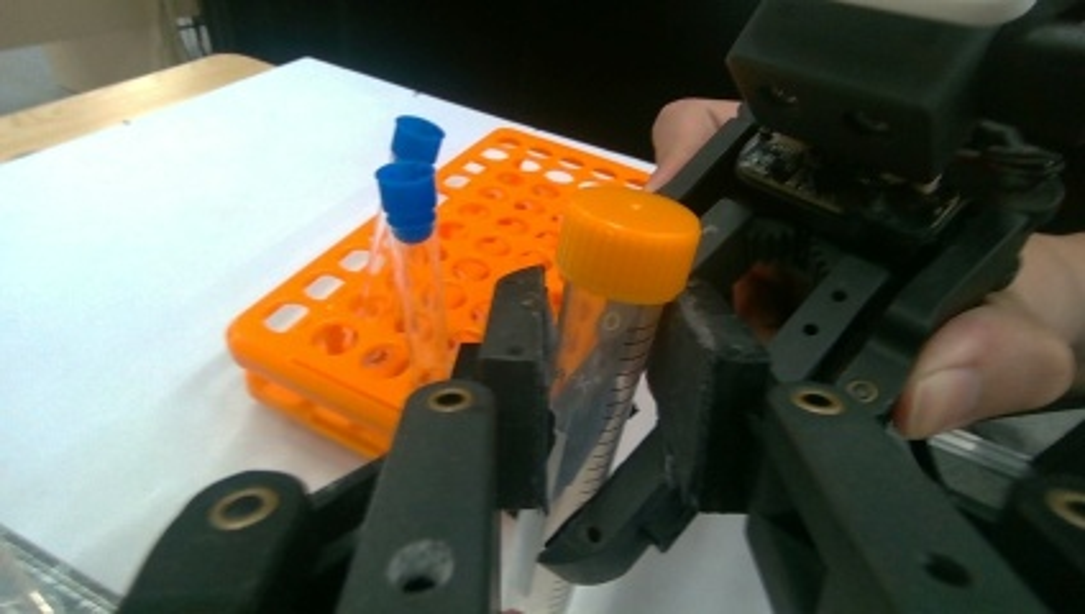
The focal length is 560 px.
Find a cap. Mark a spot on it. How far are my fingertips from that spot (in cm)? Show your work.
Where the fingertips would meet: pixel (592, 338), depth ≈ 11.2 cm
Cap: pixel (628, 241), depth ≈ 8.0 cm
Forward = object depth − fingertip depth = 8.0 − 11.2 = -3.2 cm
Right of the fingertips ≈ 0.2 cm
Down from the fingertips ≈ -1.6 cm
Straight-line distance = √(forward² + right² + down²) = √((-3.2)² + 0.2² + (-1.6)²) = 3.6 cm
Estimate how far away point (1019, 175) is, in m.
0.112
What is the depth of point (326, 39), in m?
1.249
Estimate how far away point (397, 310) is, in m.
0.226
